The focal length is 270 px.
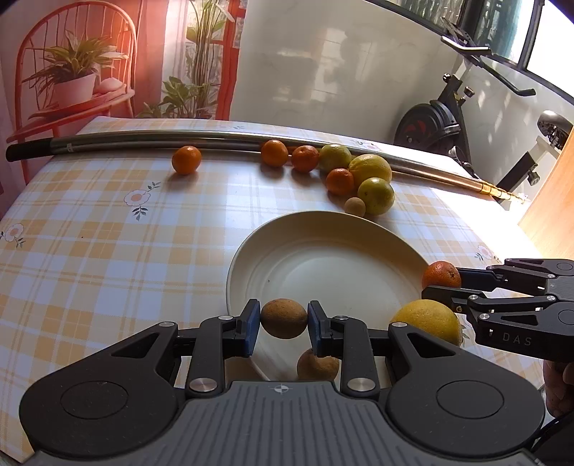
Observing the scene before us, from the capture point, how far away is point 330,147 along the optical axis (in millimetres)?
358

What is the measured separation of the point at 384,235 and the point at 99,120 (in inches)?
22.54

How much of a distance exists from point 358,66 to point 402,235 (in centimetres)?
134.5

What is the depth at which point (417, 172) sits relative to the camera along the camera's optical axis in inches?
17.29

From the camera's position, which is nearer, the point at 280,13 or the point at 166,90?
the point at 166,90

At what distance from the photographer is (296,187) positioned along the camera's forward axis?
33.9 centimetres

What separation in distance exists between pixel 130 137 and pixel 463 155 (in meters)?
1.07

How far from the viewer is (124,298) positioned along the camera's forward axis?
7.30 inches

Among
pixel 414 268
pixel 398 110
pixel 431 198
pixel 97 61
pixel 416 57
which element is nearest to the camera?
pixel 414 268

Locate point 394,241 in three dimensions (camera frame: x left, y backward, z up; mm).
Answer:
(-115, -261, 2)

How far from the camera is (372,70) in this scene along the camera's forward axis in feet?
4.03

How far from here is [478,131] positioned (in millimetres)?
1073

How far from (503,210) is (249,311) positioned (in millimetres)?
659

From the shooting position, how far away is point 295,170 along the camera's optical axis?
37.1 centimetres

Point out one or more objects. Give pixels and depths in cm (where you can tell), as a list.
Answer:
- cream plate (323, 251): 25.7 cm
- checked tablecloth (108, 251): 21.2 cm
- exercise bike (441, 125): 104.9 cm
- long metal pole (144, 140): 33.5 cm
- lemon (427, 323)
- small brown fruit (283, 318): 13.6 cm

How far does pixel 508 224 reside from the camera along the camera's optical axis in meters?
0.43

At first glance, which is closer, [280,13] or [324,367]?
[324,367]

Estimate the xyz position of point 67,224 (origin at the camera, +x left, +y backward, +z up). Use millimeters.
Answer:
(231, -220, 20)
